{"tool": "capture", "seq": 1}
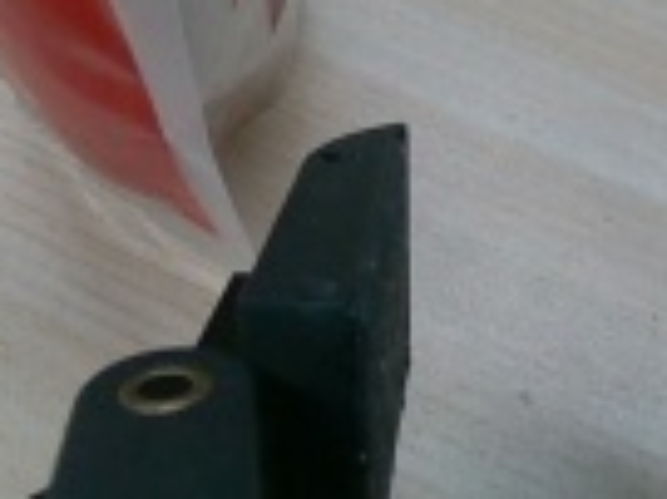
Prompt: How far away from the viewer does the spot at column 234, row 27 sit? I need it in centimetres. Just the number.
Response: 12.4

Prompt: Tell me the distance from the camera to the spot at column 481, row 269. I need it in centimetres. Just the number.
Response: 14.2

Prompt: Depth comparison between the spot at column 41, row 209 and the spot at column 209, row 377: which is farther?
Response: spot at column 41, row 209

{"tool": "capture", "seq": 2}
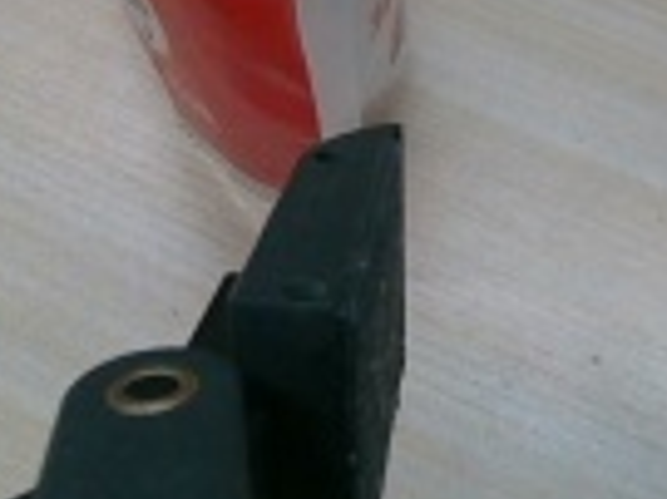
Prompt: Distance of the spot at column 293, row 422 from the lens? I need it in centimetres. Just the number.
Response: 7.5

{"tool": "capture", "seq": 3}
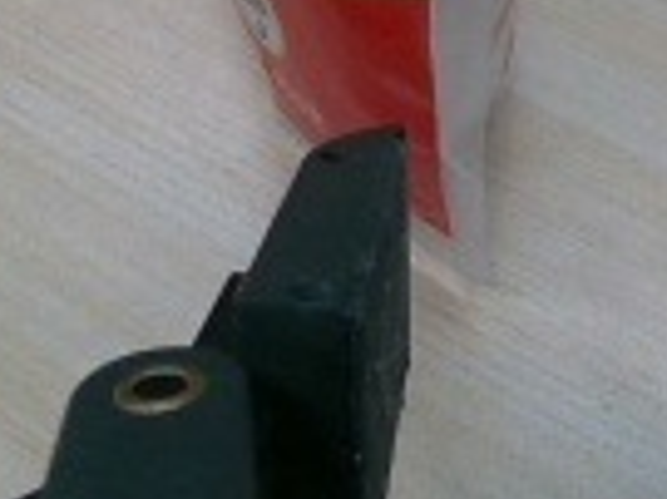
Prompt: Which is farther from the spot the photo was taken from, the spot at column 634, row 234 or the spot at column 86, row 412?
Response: spot at column 634, row 234

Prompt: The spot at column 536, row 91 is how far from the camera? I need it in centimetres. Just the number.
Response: 18.8

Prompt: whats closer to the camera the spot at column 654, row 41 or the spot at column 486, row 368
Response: spot at column 486, row 368

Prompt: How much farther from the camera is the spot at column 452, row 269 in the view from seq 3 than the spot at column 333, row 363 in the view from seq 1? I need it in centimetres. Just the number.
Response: 9.6

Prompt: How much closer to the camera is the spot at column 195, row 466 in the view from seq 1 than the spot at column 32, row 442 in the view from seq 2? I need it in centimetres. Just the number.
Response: 9.9

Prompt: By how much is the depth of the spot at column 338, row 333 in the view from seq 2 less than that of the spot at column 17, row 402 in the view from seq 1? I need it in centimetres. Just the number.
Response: 6.7

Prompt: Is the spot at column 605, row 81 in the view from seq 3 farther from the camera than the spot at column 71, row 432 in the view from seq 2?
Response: Yes

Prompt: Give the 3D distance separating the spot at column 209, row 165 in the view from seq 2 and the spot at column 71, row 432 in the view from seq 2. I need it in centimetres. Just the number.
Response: 12.2

